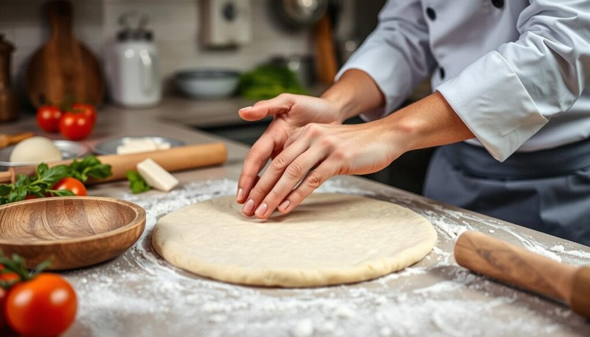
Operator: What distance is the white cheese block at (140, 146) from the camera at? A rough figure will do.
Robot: Roughly 158 cm from the viewpoint.
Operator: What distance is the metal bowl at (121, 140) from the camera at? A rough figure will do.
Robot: Roughly 168 cm from the viewpoint.
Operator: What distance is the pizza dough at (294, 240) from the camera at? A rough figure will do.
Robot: Roughly 122 cm from the viewpoint.
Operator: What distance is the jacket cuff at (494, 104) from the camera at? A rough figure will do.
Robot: Roughly 127 cm from the viewpoint.
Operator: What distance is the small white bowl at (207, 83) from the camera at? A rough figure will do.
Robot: Roughly 227 cm from the viewpoint.
